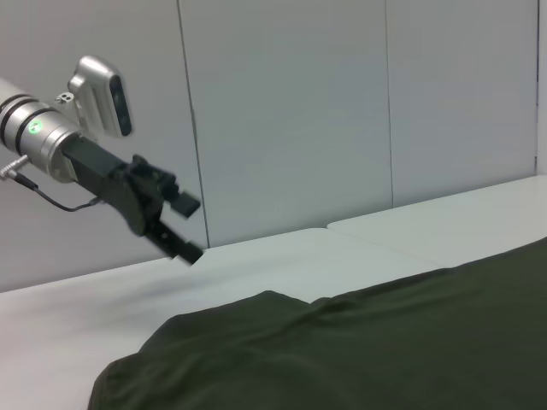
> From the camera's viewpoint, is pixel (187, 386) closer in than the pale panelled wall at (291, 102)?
yes
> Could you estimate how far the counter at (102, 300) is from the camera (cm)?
66.3
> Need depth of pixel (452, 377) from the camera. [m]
0.402
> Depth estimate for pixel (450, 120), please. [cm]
106.4
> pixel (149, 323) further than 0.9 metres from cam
no
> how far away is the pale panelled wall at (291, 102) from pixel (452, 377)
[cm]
59.9
